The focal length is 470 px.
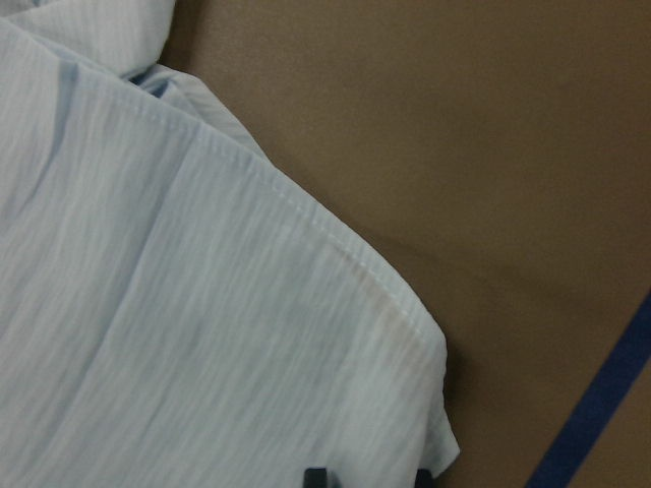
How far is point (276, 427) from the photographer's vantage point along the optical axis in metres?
0.156

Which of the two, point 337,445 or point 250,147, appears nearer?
point 337,445

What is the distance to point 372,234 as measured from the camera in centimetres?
16.0

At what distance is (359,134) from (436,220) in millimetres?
40

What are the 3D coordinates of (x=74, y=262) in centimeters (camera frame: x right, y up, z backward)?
(-9.5, -0.8, -17.7)

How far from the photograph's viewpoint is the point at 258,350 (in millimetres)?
161

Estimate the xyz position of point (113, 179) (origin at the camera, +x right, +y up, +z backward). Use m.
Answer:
(-0.080, 0.024, -0.176)

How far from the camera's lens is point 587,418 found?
0.463 feet

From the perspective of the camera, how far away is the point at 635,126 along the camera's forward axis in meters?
0.144

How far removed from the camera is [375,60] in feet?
0.540

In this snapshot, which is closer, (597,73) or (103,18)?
(597,73)

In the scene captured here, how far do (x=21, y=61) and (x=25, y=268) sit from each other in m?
0.086

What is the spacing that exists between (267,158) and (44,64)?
10.2 cm

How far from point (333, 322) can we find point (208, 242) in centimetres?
5.4

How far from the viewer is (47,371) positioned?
17.5 cm

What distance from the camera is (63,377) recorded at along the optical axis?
17.4 cm

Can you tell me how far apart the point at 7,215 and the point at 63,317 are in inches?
1.93

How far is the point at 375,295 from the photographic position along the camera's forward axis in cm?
15.1

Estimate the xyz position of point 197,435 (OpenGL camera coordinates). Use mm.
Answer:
(-45, -67, -163)

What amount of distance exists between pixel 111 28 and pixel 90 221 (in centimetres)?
7.4
